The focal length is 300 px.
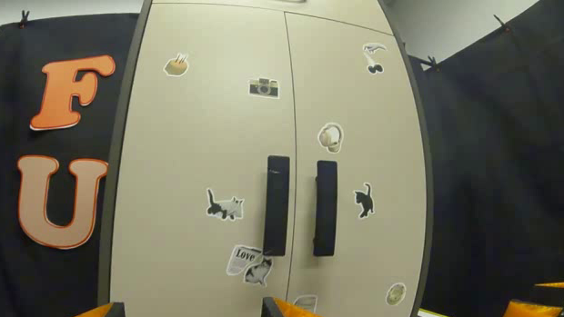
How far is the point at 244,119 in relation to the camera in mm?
413

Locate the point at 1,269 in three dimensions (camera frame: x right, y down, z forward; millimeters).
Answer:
(-892, 434, 557)

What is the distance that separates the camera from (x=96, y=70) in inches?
32.75

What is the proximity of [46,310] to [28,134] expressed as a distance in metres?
0.707

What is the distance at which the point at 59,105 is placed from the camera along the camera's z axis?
2.462 ft

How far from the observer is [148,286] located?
0.318 metres

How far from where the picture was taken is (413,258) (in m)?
0.443

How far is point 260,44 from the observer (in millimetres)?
459

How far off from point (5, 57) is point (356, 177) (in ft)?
3.991

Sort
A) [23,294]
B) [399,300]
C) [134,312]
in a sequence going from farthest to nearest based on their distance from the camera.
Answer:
[23,294] > [399,300] > [134,312]

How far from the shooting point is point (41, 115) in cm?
71.4

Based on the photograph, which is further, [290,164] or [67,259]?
[67,259]

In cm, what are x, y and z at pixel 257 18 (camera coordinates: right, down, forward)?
(-2.6, -28.8, 47.7)

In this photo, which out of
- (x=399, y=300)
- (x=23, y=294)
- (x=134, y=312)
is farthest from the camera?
(x=23, y=294)

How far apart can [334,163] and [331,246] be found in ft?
0.421

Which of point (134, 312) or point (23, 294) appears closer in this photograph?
point (134, 312)

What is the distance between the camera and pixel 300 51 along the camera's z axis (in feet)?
1.555

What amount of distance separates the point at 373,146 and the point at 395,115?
90mm

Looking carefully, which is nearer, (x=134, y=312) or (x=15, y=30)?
(x=134, y=312)

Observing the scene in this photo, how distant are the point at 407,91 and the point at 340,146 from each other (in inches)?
8.53

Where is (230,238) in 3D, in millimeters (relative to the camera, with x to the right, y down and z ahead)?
(-64, 120, 366)

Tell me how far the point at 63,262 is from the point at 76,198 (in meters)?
0.250

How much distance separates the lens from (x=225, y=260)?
1.173 ft
